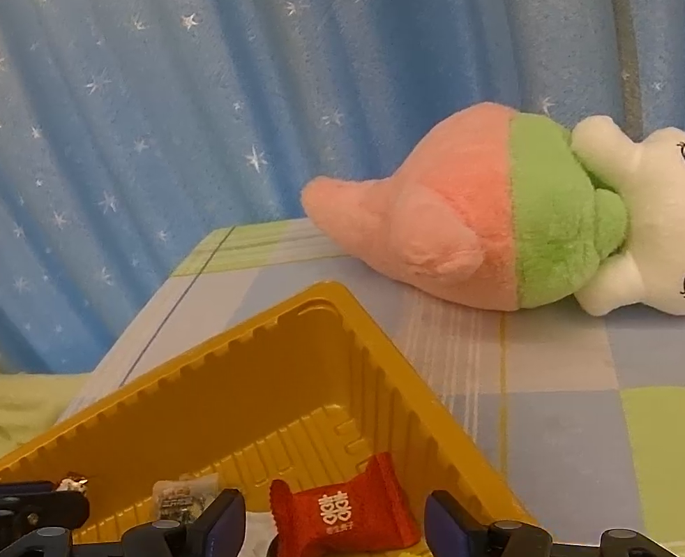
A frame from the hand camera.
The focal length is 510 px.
(1) I'm trying to tell which is farther from the camera, the spot at (x=69, y=189) or the spot at (x=360, y=1).
Solution: the spot at (x=69, y=189)
(2) The spot at (x=635, y=123) is it farther from camera than the spot at (x=89, y=159)? True or false?
Solution: false
(3) Is the camera closer to the spot at (x=253, y=216) than to the spot at (x=607, y=444)? True or false?
Solution: false
(4) Can you tell how far the spot at (x=118, y=141) is from the camera? (in mm)
Solution: ~626 mm
(5) Estimate the distance that separates the spot at (x=607, y=444) and the spot at (x=253, y=216). (in mm)
Solution: ~490 mm
